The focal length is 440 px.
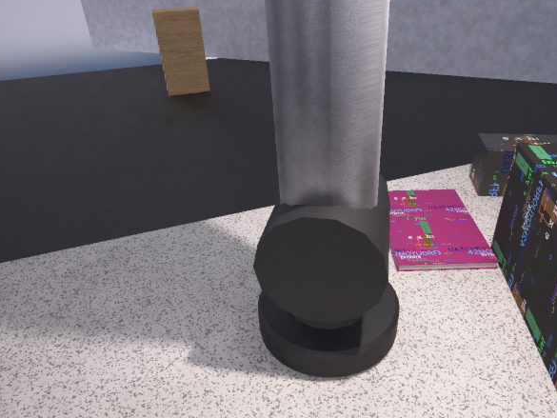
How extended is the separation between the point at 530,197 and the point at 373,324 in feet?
0.69

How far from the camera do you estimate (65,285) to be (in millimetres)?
541

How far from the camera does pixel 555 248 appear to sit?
38.0 centimetres

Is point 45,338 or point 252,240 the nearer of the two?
point 45,338

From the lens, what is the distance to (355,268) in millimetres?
339

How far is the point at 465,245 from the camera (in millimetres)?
540

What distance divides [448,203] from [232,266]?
0.33m

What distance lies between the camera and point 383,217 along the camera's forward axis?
0.37 m

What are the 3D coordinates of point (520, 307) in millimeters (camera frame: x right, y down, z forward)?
(261, 106, 452)

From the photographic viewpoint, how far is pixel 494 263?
513mm

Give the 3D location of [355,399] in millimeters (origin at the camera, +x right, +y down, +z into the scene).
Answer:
(69, 169, 381)

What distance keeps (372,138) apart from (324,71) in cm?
6.6

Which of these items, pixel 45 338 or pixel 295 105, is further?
pixel 45 338

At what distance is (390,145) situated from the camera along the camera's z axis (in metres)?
2.57

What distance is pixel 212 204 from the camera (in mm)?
2097

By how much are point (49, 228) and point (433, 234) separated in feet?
6.14

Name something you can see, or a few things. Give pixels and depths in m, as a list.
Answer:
- book (435, 232): 0.567 m
